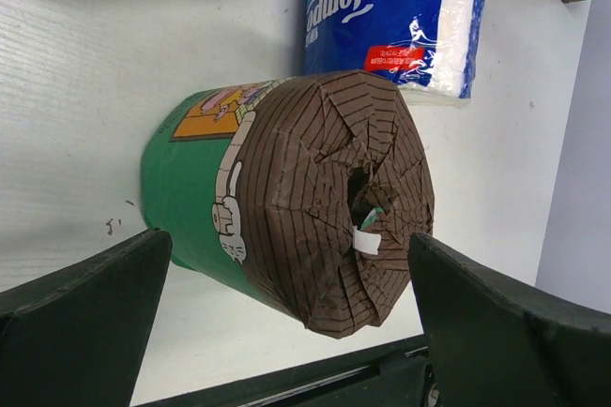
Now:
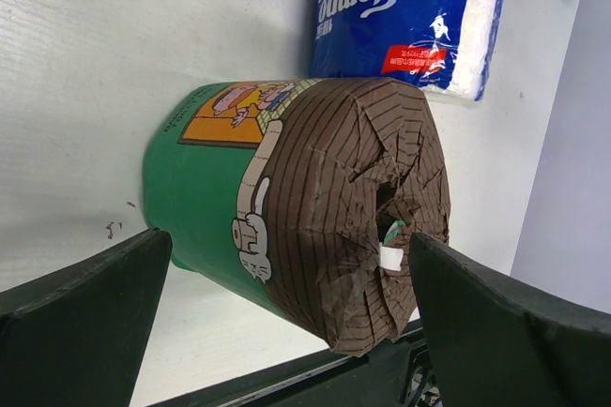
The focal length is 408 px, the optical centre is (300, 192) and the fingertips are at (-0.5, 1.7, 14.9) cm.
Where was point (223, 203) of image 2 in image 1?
[205, 191]
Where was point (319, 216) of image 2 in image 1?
[285, 193]
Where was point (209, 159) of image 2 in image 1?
[194, 152]
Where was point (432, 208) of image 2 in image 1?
[412, 197]
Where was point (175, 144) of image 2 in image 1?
[167, 143]
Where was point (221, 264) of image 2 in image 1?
[208, 253]
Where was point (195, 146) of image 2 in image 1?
[183, 142]
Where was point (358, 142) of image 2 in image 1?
[323, 125]
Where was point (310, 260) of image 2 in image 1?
[277, 234]
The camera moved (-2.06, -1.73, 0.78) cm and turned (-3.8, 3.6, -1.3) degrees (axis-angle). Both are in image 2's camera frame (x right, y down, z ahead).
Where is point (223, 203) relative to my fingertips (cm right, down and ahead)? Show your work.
In image 1: (205, 191)
Lens distortion: small
Without the rotation = (205, 191) rotated by (3.8, -3.6, 1.3) degrees = (178, 161)
Shift in x = 178 − 223 = -45 px
Pixels from centre = 178 − 300 = -122 px
Depth = (focal length × move right − pixels from centre × move ahead) / shift = (408 × (-2.06) − (-122) × 0.78) / (-45) = (-840.48 − (-95.16)) / (-45) = -745.32 / (-45) = 16.6 cm
Right of the camera = (x − centre x) × depth / focal length = (223 − 300) × 16.6 / 408 = -3.1 cm
Down from the camera = (y − centre y) × depth / focal length = (203 − 192) × 16.6 / 408 = 0.4 cm
Offset = (right, down, depth) − fingertips = (-3.1, 0.4, 16.6) − (-0.5, 1.7, 14.9) = (-2.6, -1.3, 1.7) cm
Between the fingers? no
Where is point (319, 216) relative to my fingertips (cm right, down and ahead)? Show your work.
In image 1: (285, 193)
Lens distortion: small
Without the rotation = (285, 193) rotated by (3.8, -3.6, 1.3) degrees = (259, 165)
Shift in x = 259 − 319 = -60 px
Pixels from centre = 259 − 300 = -41 px
Depth = (focal length × move right − pixels from centre × move ahead) / shift = (408 × (-2.06) − (-41) × 0.78) / (-60) = (-840.48 − (-31.98)) / (-60) = -808.5 / (-60) = 13.5 cm
Right of the camera = (x − centre x) × depth / focal length = (319 − 300) × 13.5 / 408 = 0.6 cm
Down from the camera = (y − centre y) × depth / focal length = (216 − 192) × 13.5 / 408 = 0.8 cm
Offset = (right, down, depth) − fingertips = (0.6, 0.8, 13.5) − (-0.5, 1.7, 14.9) = (1.1, -0.9, -1.4) cm
Between the fingers? maybe
